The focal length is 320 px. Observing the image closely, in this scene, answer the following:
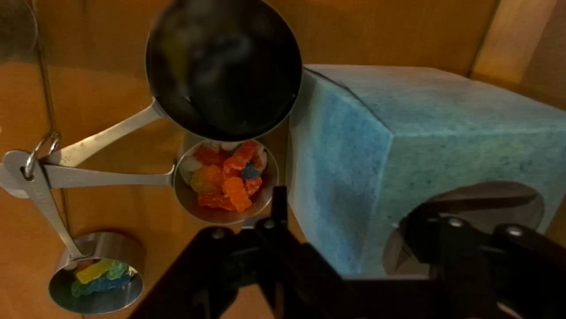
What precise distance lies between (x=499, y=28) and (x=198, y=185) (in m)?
0.263

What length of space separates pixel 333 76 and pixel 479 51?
0.151m

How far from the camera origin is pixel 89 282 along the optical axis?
25.4 centimetres

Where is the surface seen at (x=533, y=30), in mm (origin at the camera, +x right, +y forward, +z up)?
(178, 233, 94)

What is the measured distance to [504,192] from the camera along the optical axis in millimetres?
152

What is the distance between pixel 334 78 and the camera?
0.197m

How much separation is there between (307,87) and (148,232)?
17.4 cm

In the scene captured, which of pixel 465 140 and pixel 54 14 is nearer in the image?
pixel 465 140

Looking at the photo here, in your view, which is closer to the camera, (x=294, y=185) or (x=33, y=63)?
(x=33, y=63)

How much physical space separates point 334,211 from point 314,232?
0.040 metres

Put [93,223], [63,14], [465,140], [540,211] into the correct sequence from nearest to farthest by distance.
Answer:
[465,140]
[540,211]
[63,14]
[93,223]

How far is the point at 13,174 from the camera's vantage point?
0.180 m

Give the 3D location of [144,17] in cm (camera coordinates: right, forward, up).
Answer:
(-8.5, 19.7, 8.7)

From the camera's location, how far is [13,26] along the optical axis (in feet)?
0.580

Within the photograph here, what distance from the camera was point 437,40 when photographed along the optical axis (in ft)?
0.846

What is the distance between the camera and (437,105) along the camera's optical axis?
0.159m

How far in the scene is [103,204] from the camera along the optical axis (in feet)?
0.805

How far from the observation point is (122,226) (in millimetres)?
259

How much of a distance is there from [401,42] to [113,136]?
0.214 meters

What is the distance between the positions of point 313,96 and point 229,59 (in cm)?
5.9

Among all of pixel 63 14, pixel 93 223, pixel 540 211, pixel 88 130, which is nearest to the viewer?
pixel 540 211

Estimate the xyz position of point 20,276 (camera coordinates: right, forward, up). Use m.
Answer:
(-0.210, 0.257, -0.091)

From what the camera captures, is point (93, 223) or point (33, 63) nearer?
point (33, 63)
